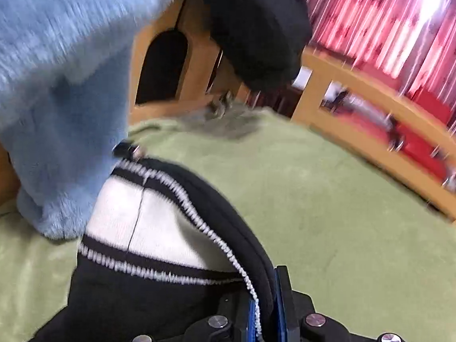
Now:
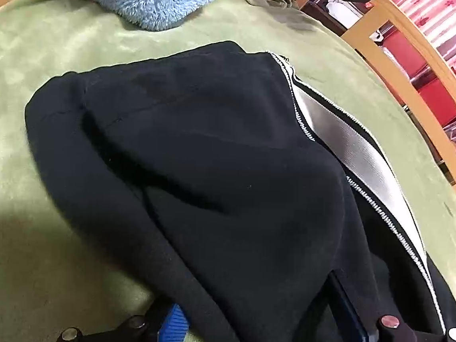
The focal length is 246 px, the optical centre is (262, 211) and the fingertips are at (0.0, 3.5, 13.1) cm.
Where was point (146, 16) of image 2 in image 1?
[64, 235]
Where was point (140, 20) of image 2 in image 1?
[62, 237]
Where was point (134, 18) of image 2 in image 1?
[56, 238]
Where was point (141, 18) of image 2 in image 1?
[62, 237]
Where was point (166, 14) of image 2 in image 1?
[78, 226]
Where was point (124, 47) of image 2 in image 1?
[56, 275]
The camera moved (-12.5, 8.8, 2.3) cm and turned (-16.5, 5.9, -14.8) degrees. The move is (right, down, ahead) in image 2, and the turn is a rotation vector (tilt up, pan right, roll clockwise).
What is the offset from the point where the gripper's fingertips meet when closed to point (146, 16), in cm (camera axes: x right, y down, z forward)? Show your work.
Match in image 1: (64, 235)
Lens distortion: too large to triangulate
Estimated depth ≈ 15.8 cm
Right of the camera ≈ -11.0 cm
Down from the camera ≈ -18.5 cm
Offset = (right, down, depth) - fingertips = (-11.0, -18.5, 15.8) - (0.0, 3.5, 13.1) = (-11.0, -22.0, 2.7) cm
If I closed now, would that point be between the fingertips? no
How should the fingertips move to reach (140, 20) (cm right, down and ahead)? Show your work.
Match in image 1: (62, 237)
Lens distortion: too large to triangulate
Estimated depth ≈ 15.4 cm
Right of the camera ≈ -11.2 cm
Down from the camera ≈ -17.6 cm
Offset = (right, down, depth) - fingertips = (-11.2, -17.6, 15.4) - (0.0, 3.5, 13.1) = (-11.2, -21.1, 2.3) cm
If I closed now, would that point be between the fingertips? no
